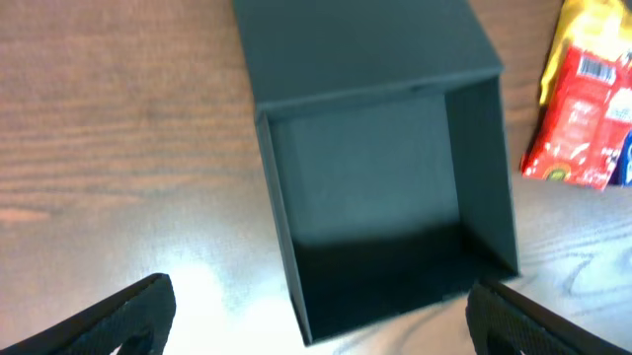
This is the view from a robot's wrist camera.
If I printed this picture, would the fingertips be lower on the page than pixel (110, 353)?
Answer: no
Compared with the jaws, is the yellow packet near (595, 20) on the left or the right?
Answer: right
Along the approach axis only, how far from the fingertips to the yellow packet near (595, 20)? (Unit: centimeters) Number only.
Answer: 29.8
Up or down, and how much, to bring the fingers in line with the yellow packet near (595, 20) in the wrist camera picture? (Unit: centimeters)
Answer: up 7.4
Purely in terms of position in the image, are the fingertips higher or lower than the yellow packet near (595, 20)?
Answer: lower
